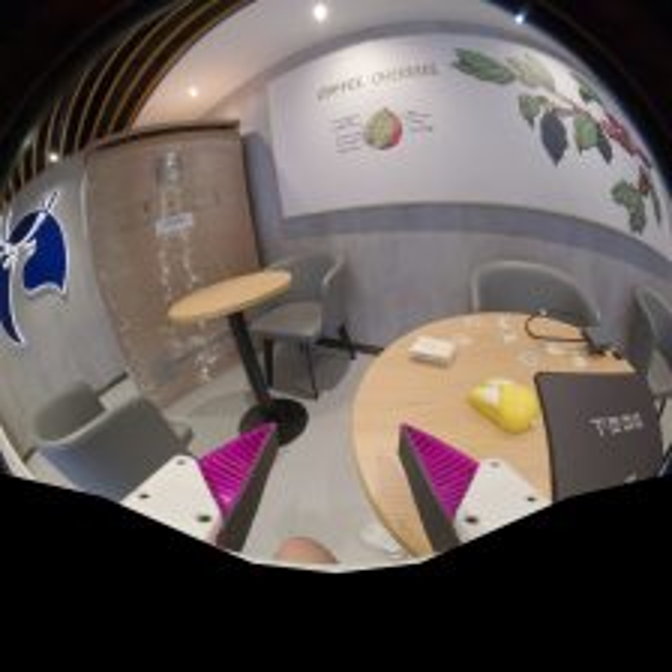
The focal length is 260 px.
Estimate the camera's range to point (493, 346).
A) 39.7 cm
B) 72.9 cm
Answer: A
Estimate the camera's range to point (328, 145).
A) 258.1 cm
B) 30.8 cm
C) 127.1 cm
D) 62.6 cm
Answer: C
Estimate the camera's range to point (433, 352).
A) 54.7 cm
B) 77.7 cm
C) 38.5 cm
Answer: C
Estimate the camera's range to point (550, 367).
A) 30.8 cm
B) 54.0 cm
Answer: A
